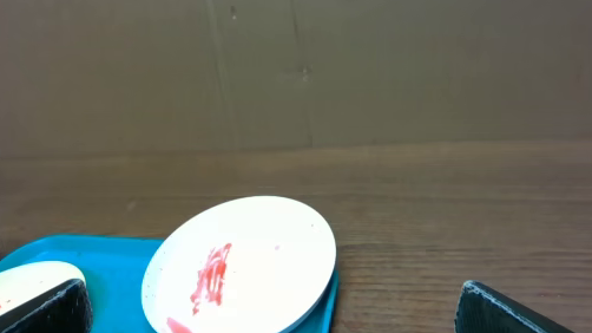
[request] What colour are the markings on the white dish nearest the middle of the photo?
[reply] Red and pink
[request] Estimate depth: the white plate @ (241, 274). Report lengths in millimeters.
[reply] 366 mm
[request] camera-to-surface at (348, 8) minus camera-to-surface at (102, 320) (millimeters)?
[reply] 202 mm
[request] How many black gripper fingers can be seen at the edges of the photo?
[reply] Two
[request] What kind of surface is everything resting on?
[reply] It is a brown surface with a wood-grain look.
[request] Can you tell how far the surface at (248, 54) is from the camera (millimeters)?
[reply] 618 mm
